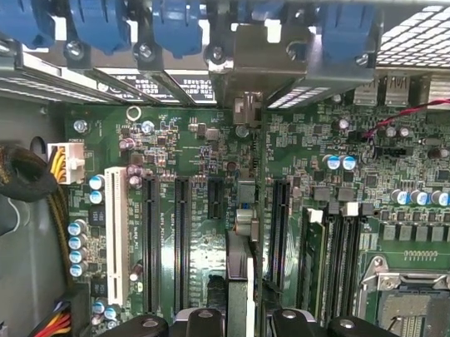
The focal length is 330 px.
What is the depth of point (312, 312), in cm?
21.3
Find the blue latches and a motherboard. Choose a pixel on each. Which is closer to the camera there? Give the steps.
Blue latches: pixel (94, 21), depth ≈ 7.8 cm
Motherboard: pixel (184, 141), depth ≈ 20.4 cm
Compare the depths: 7.8 < 20.4
Closer: blue latches
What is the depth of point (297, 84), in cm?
10.3
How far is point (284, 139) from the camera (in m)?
0.204
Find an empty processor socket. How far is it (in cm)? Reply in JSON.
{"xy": [412, 303], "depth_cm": 21.7}
